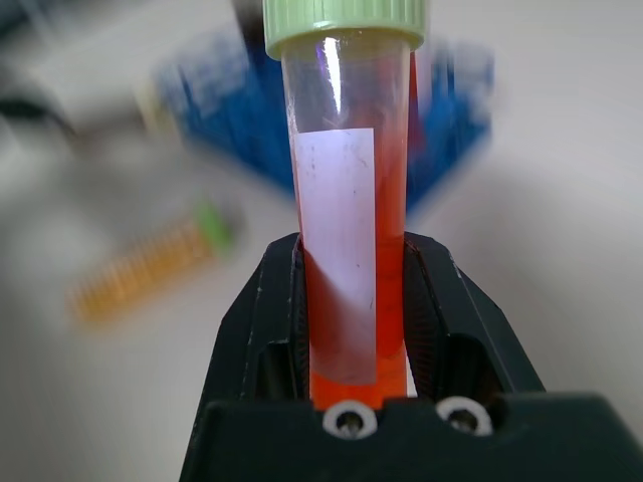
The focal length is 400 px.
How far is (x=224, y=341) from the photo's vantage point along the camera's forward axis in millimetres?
65

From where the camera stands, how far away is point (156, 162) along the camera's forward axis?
337mm

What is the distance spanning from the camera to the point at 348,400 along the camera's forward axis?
0.315 feet

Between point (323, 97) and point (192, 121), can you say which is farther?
point (192, 121)

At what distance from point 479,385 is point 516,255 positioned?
0.556 ft

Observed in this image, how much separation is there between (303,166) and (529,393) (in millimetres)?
58

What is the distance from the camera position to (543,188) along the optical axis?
0.761 ft

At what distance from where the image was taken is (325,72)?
7.6 centimetres

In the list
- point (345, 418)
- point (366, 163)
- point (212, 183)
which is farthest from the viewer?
point (212, 183)

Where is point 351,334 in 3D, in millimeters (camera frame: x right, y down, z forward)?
(8, 22, 91)

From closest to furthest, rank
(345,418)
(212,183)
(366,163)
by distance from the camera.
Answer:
(345,418) → (366,163) → (212,183)

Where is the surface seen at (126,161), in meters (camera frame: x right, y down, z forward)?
(-0.168, -0.069, 0.347)

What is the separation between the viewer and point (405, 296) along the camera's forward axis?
0.300 feet

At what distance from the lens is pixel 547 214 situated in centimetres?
22.2

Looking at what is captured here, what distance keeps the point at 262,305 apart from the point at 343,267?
2.2 cm

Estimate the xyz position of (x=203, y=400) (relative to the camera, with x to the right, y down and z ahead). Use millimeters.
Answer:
(-17, 24, 60)

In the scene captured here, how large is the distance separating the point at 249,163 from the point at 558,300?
0.661 feet

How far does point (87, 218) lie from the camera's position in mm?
316

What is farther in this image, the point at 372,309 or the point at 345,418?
the point at 372,309

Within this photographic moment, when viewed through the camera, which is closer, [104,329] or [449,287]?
[449,287]

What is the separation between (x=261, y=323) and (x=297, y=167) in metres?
0.04

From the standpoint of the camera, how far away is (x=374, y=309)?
0.293 feet

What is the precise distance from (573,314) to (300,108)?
175mm
